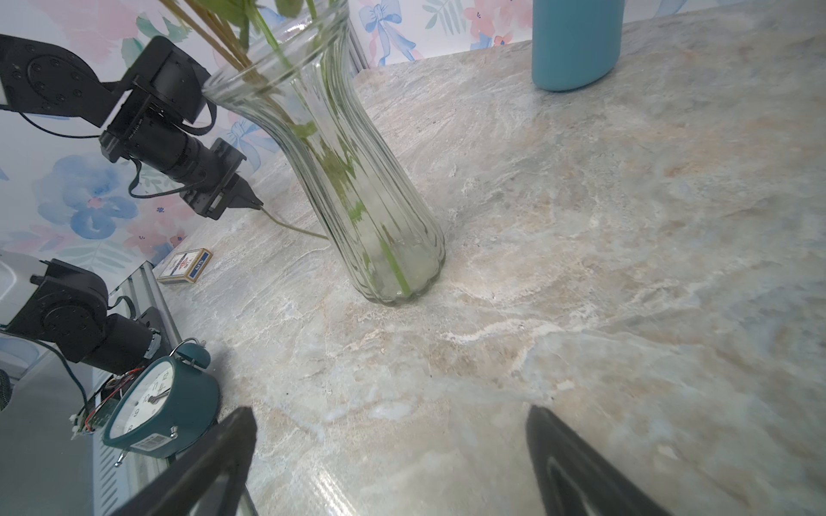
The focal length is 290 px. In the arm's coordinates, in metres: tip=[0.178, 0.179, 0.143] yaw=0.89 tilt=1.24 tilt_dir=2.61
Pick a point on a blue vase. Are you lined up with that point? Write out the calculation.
Blue vase: at (577, 27)
Going straight down, the gripper lands at: (470, 479)
Error right in the image ≈ 0.212 m
Error up in the image ≈ 0.372 m
Image right, in the arm's axes = (cos(yaw), sin(yaw)) = (cos(0.89), sin(0.89)) = (0.629, 0.777)
Image up, in the arm's axes = (-sin(yaw), cos(yaw)) = (-0.777, 0.629)
Move = error right × image right + error up × image up = 0.212 × (0.629, 0.777) + 0.372 × (-0.777, 0.629) = (-0.156, 0.399) m
New position = tip + move = (0.178, 0.179) + (-0.156, 0.399) = (0.022, 0.578) m
Distance to move = √((-0.156)² + 0.399²) = 0.428 m
Lined up (within 0.02 m)? 0.428 ≥ 0.02, so no
